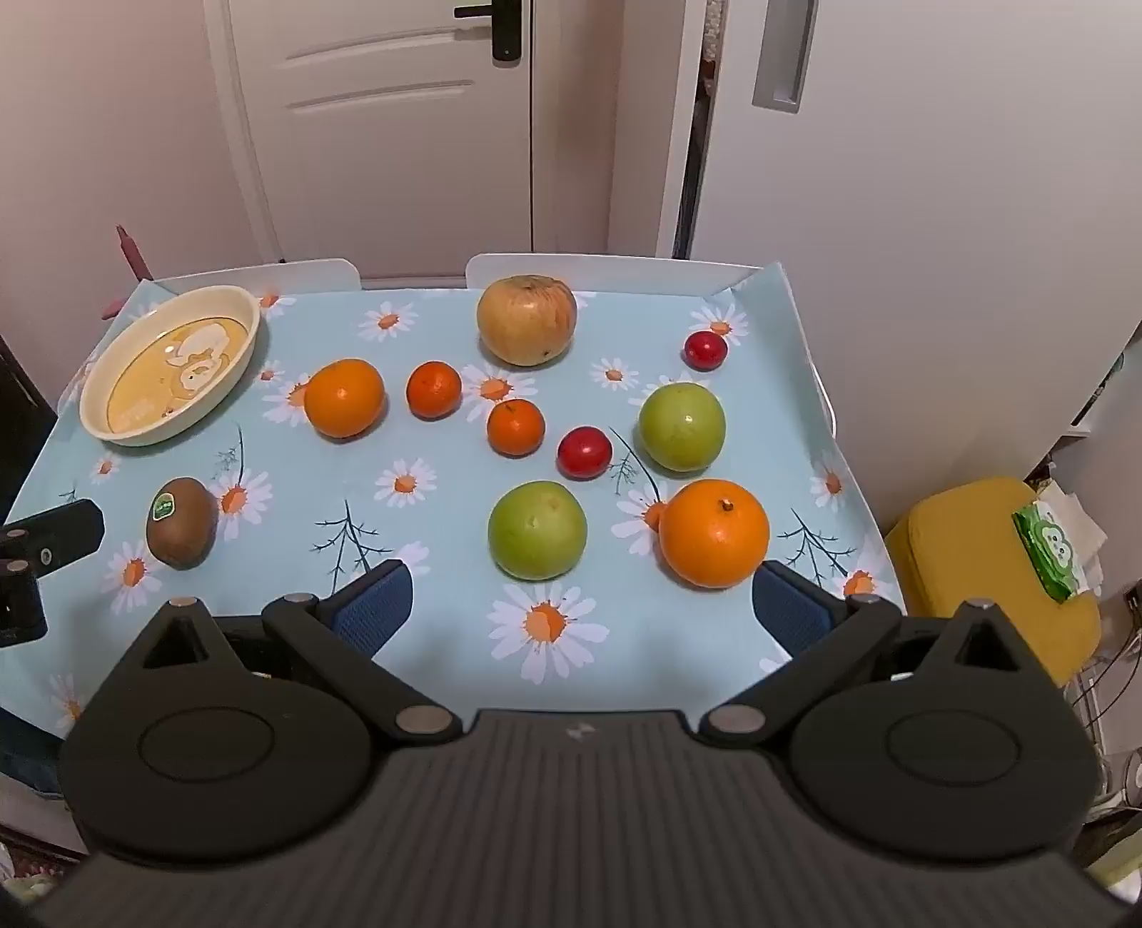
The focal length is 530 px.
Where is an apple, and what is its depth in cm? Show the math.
Location: (537, 527)
Opposite edges: (488, 531), (587, 531)
Apparent span = 587 - 488 = 99 px
Actual span ~ 5.2 cm
Distance = focal length * actual span / apparent span = 530 * 5.2 / 99 = 27.8 cm
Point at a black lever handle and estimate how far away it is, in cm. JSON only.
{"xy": [505, 14], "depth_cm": 88.3}
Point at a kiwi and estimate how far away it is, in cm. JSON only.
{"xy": [184, 510], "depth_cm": 26.6}
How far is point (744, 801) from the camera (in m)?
0.042
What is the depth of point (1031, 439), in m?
0.745
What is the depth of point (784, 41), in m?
0.343
